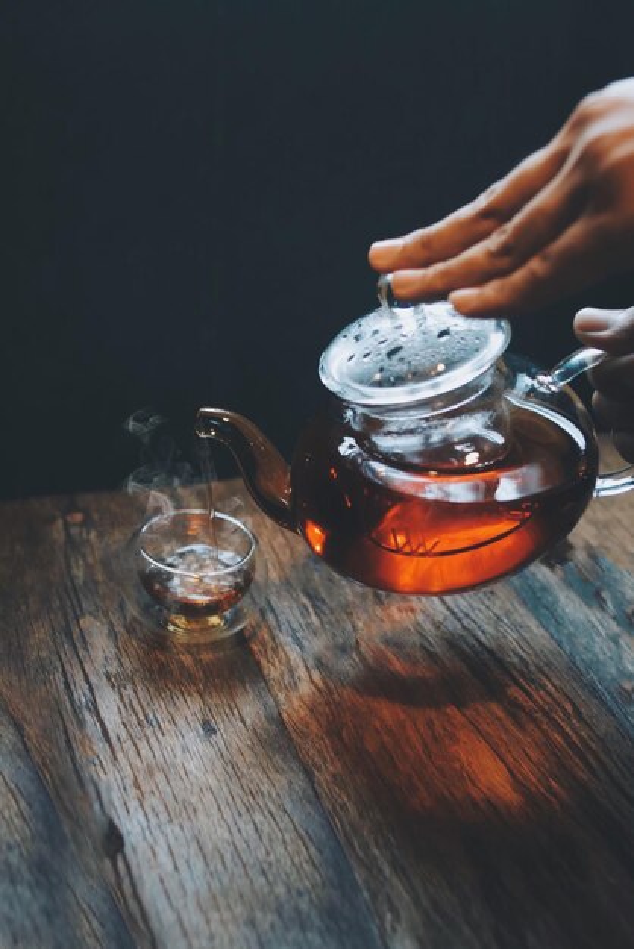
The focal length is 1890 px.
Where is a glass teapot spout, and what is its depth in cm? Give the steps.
Position in the image: (252, 461)
Edge pixels: (213, 408), (296, 529)
Size in pixels = √((296 − 213)² + (529 − 408)²) = 147 px
Physical size ≈ 6.6 cm
Distance from the camera = focal length × physical size / size in pixels = 1890 × 6.6 / 147 = 84.9 cm
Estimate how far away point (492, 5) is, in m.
0.988
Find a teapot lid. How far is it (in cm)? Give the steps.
Position in the image: (410, 353)
Edge pixels: (319, 372), (510, 334)
Size in pixels = √((510 − 319)² + (372 − 334)²) = 195 px
Physical size ≈ 7.8 cm
Distance from the camera = focal length × physical size / size in pixels = 1890 × 7.8 / 195 = 75.6 cm
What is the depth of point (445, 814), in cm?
75.6
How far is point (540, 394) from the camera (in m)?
0.803
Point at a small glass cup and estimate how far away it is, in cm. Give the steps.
Position in the image: (194, 576)
Edge pixels: (184, 511), (207, 643)
Size in pixels = √((207 − 184)² + (643 − 511)²) = 134 px
Physical size ≈ 6.1 cm
Distance from the camera = focal length × physical size / size in pixels = 1890 × 6.1 / 134 = 86.0 cm
